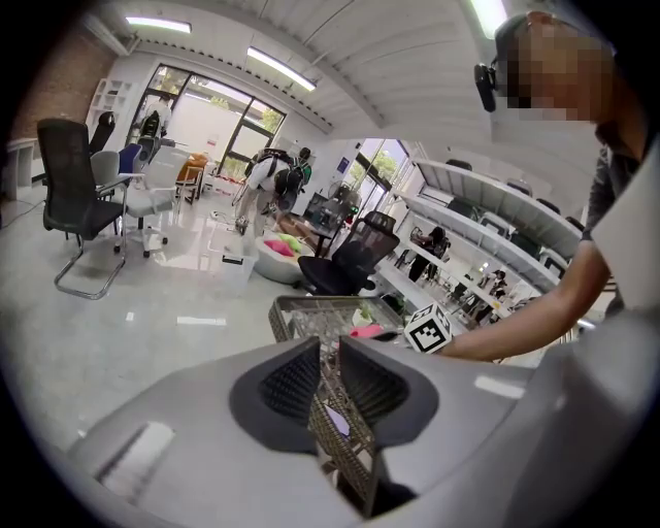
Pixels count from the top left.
1. Range to the spot at pixel (378, 289)? I need it in m.
1.81 meters
2. Out of the table @ (309, 310) and the spot at pixel (227, 173), which one is the farther away? If it isn't there, say "skip".
The spot at pixel (227, 173)
